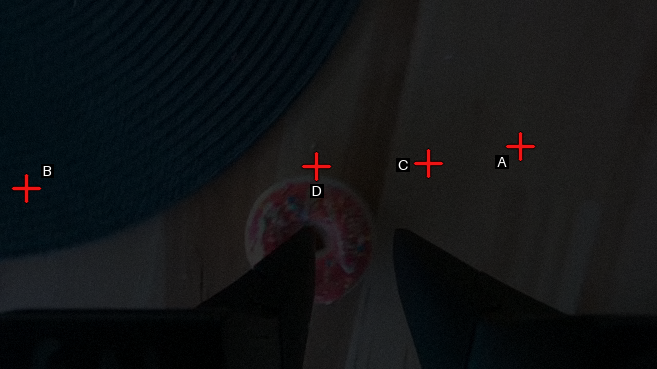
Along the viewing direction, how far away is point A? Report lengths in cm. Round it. 13 cm.
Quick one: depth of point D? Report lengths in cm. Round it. 14 cm.
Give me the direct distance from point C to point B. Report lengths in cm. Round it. 17 cm.
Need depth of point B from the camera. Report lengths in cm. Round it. 14 cm.
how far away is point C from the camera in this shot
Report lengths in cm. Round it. 13 cm.
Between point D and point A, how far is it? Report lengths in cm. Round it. 8 cm.
